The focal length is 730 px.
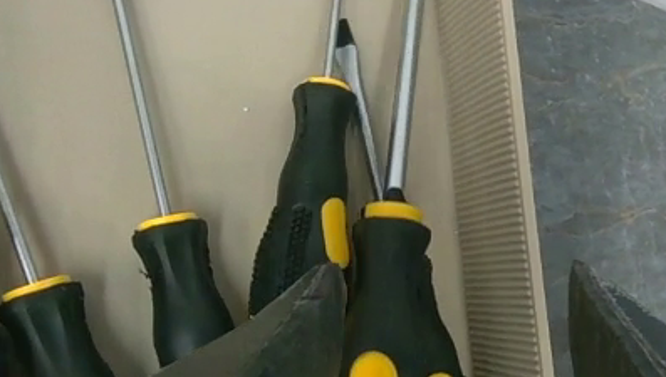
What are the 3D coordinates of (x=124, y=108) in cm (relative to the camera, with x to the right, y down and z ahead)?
(-5.2, -2.1, 19.9)

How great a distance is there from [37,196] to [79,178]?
1.0cm

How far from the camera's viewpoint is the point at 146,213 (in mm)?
196

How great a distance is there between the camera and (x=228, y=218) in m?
0.201

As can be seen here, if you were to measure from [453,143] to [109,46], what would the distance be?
9.8 cm

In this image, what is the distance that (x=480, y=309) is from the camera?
0.209 m

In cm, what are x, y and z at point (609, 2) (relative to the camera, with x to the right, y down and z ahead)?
(20.1, -13.6, 50.2)

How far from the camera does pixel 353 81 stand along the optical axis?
217mm

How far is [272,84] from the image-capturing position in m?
0.211

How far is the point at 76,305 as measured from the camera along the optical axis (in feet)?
0.591

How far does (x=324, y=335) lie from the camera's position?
130 mm

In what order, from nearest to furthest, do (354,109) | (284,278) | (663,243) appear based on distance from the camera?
(284,278), (354,109), (663,243)

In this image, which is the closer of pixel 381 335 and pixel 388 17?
pixel 381 335

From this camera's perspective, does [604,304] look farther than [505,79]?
No

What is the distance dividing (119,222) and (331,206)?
53 mm

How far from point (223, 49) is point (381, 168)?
55 mm

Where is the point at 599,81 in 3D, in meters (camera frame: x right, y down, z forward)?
(0.188, -0.076, 0.489)

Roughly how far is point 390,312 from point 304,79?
0.071 meters

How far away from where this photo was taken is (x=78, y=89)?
0.197 m

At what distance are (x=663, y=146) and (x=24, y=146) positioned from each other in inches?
17.33

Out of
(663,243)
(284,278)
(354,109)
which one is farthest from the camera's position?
(663,243)

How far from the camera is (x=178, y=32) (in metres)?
0.206

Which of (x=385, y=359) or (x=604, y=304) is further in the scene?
(x=385, y=359)
